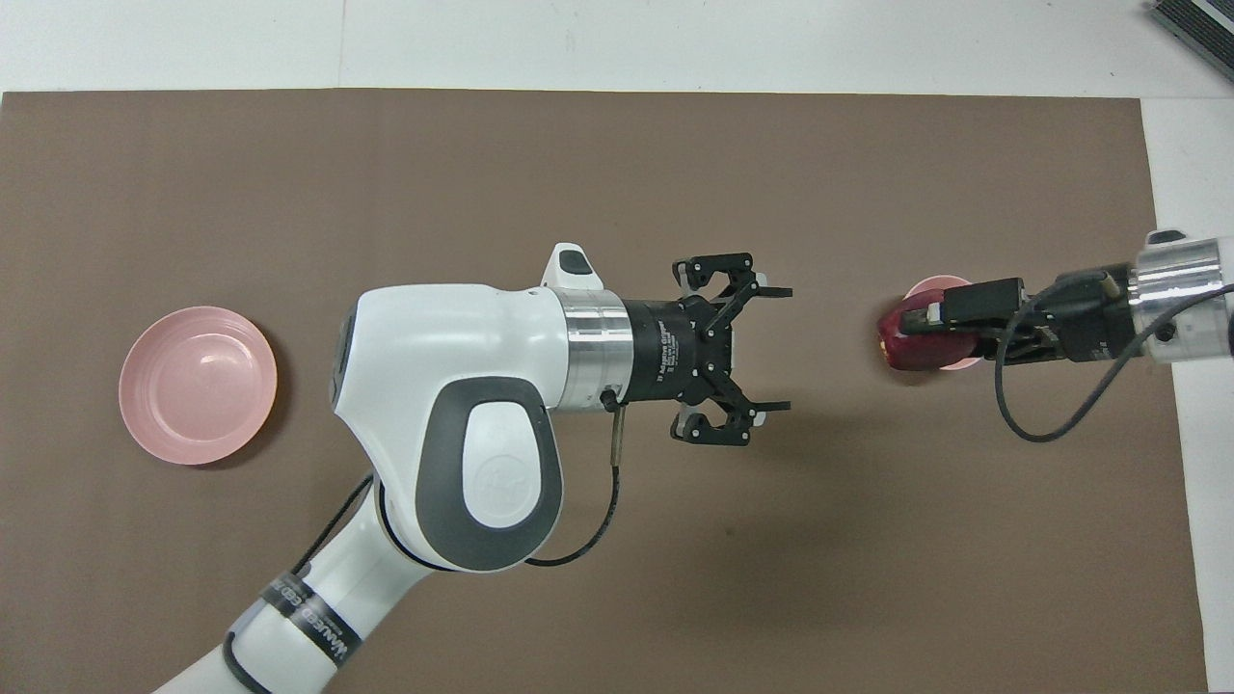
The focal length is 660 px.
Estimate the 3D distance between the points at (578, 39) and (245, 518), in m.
0.79
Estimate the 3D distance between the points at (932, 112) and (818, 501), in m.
0.57
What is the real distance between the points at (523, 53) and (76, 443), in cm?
79.0
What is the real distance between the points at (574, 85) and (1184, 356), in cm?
75.5
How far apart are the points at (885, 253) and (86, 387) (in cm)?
107.1
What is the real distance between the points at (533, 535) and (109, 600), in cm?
75.9
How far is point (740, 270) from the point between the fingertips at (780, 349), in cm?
8.4
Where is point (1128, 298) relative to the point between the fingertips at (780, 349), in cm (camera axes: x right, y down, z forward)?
24.2, -3.8, -6.8
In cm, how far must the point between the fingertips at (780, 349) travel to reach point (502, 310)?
26.0
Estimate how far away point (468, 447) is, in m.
0.36
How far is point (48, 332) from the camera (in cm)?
87.8
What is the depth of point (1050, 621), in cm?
84.3
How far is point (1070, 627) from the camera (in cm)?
83.7
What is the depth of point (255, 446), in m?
0.85
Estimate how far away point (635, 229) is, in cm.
90.2
